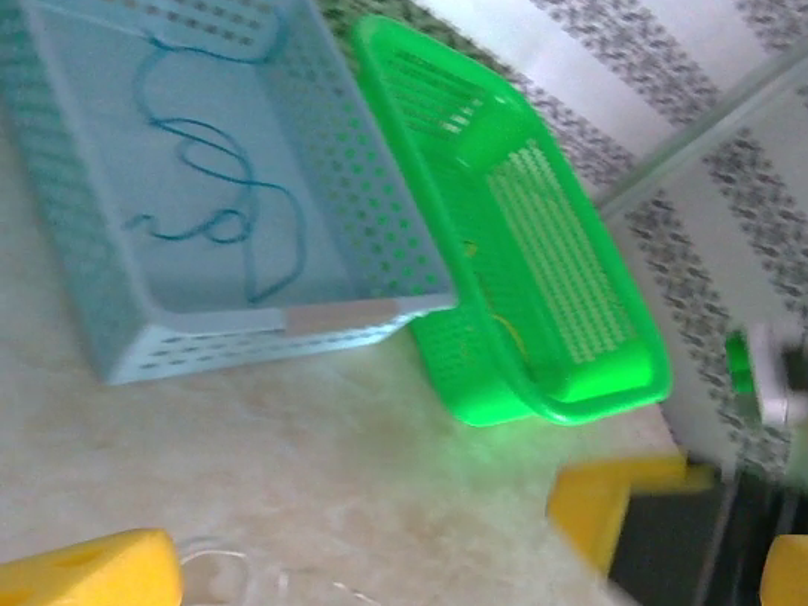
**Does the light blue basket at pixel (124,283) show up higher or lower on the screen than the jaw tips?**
In the 2D image, the light blue basket at pixel (124,283) appears higher than the jaw tips.

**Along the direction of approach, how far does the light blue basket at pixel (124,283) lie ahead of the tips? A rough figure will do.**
Still 0.16 m.

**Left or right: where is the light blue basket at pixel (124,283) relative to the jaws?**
From what I can see, left.

